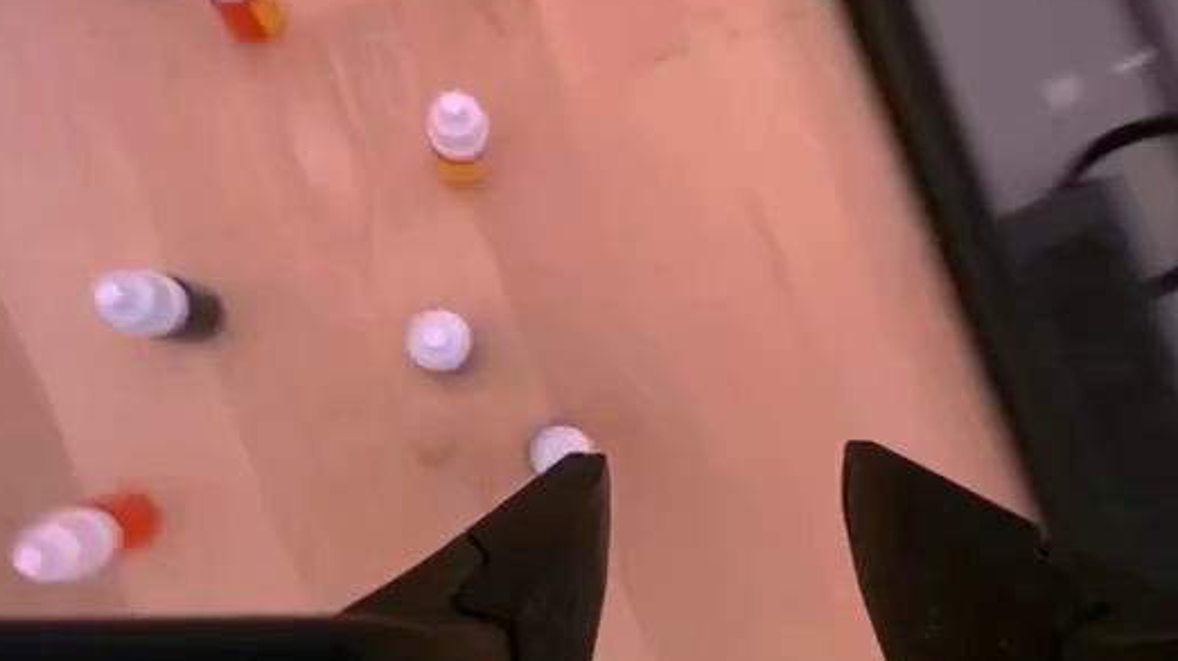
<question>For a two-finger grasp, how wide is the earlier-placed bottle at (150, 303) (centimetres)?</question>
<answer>1.7 cm</answer>
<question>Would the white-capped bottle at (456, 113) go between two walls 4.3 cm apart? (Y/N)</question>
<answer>Y</answer>
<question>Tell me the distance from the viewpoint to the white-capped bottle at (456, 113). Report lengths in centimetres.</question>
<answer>20.8 cm</answer>
